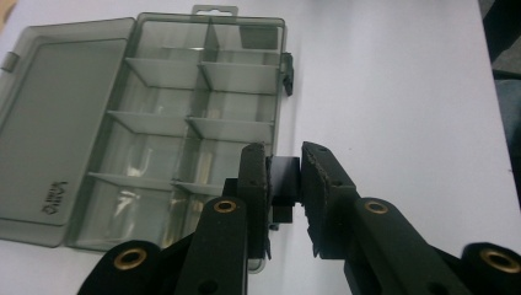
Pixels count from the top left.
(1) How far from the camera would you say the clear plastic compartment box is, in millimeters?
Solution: The depth is 215mm.
